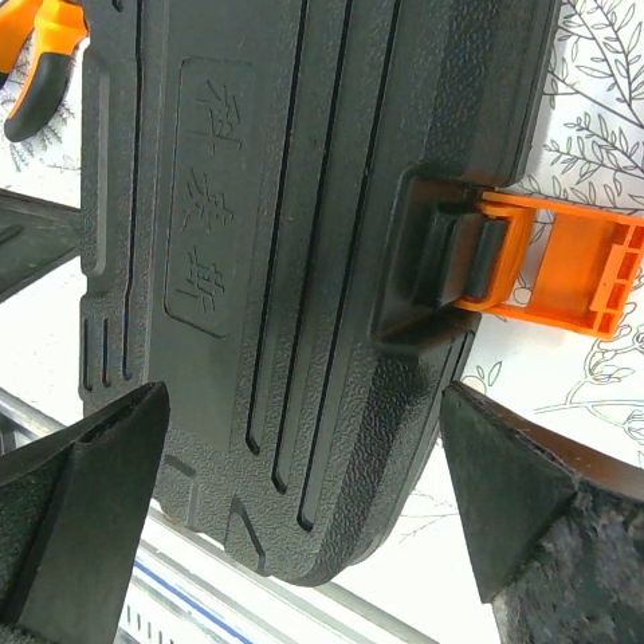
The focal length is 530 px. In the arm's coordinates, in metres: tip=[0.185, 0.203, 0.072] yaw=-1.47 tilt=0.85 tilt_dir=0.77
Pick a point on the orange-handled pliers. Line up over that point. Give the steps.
Orange-handled pliers: at (57, 20)
Where the gripper would land: (302, 393)
Gap right in the image ≈ -0.179 m
Gap up in the image ≈ 0.139 m
Image right, in the arm's axes = (cos(yaw), sin(yaw)) = (cos(-1.47), sin(-1.47)) = (0.101, -0.995)
Image up, in the arm's axes = (-sin(yaw), cos(yaw)) = (0.995, 0.101)
Move = gap right * image right + gap up * image up = -0.179 * (0.101, -0.995) + 0.139 * (0.995, 0.101) = (0.120, 0.192) m
Target = tip + move = (0.185, 0.203) + (0.120, 0.192) = (0.305, 0.395) m
Length of the move = sqrt(0.120^2 + 0.192^2) = 0.226 m
Lined up already (within 0.02 m)? 0.226 >= 0.02, so no
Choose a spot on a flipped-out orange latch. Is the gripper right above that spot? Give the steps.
Flipped-out orange latch: at (597, 247)
Where the gripper would land: (302, 393)
Gap right in the image ≈ 0.062 m
Gap up in the image ≈ 0.040 m
Image right, in the arm's axes = (cos(yaw), sin(yaw)) = (cos(-1.47), sin(-1.47)) = (0.101, -0.995)
Image up, in the arm's axes = (-sin(yaw), cos(yaw)) = (0.995, 0.101)
Move = gap right * image right + gap up * image up = 0.062 * (0.101, -0.995) + 0.040 * (0.995, 0.101) = (0.046, -0.058) m
Target = tip + move = (0.185, 0.203) + (0.046, -0.058) = (0.231, 0.145) m
Length of the move = sqrt(0.046^2 + (-0.058)^2) = 0.074 m
Lined up (within 0.02 m)? 0.074 >= 0.02, so no
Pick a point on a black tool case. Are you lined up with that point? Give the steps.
Black tool case: at (275, 146)
Where the gripper would land: (302, 393)
Gap right in the image ≈ -0.007 m
Gap up in the image ≈ 0.067 m
Image right, in the arm's axes = (cos(yaw), sin(yaw)) = (cos(-1.47), sin(-1.47)) = (0.101, -0.995)
Image up, in the arm's axes = (-sin(yaw), cos(yaw)) = (0.995, 0.101)
Move = gap right * image right + gap up * image up = -0.007 * (0.101, -0.995) + 0.067 * (0.995, 0.101) = (0.066, 0.014) m
Target = tip + move = (0.185, 0.203) + (0.066, 0.014) = (0.251, 0.217) m
Length of the move = sqrt(0.066^2 + 0.014^2) = 0.067 m
Lined up (within 0.02 m)? 0.067 >= 0.02, so no
